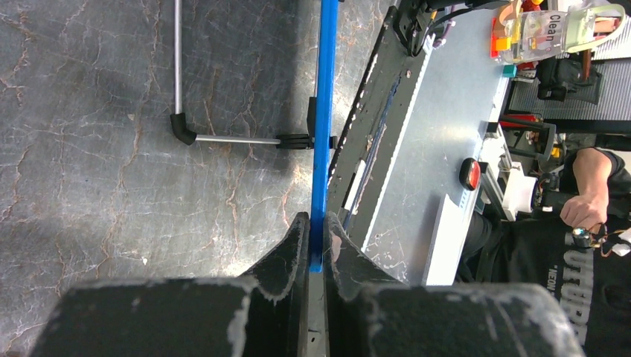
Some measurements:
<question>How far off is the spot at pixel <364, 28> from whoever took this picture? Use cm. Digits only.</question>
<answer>39.6</answer>
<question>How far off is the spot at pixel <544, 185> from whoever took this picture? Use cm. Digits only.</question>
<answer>101.8</answer>
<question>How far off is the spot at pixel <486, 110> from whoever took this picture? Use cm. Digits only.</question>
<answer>80.5</answer>
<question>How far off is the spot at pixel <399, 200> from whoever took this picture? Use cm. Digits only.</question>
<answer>52.3</answer>
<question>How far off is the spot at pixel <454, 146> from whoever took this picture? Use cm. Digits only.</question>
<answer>67.5</answer>
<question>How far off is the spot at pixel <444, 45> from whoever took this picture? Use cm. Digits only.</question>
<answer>57.3</answer>
